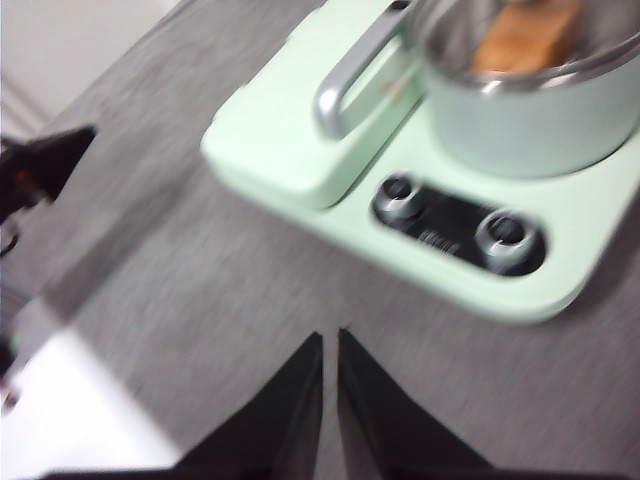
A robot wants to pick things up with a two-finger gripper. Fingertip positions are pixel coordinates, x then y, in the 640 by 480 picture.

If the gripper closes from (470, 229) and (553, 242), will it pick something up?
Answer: Yes

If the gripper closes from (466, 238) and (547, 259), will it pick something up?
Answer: Yes

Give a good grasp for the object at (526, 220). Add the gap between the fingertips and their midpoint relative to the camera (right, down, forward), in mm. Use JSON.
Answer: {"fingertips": [[464, 245], [555, 241]], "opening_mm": 56, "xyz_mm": [119, 3, 299]}

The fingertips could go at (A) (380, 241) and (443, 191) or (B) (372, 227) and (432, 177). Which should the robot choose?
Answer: B

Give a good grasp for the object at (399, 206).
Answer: [[396, 166], [406, 240]]

